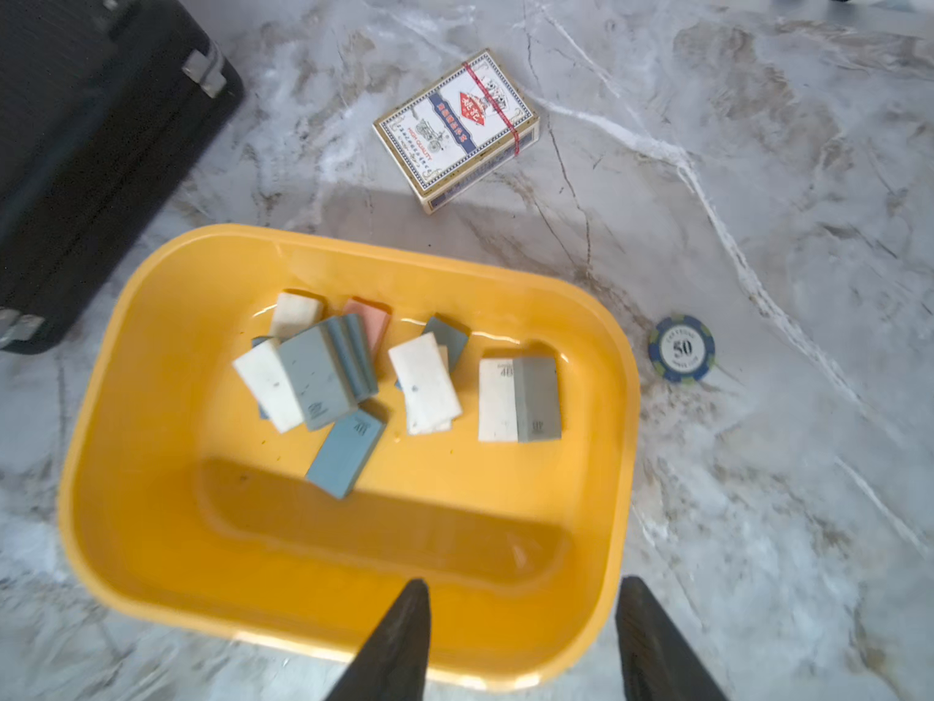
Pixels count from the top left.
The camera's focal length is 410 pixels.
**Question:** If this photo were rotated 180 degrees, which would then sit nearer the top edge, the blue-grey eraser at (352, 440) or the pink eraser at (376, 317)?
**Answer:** the blue-grey eraser

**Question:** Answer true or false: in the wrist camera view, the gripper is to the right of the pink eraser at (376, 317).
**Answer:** true

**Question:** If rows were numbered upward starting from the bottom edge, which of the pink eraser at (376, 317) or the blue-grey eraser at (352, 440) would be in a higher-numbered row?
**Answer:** the pink eraser

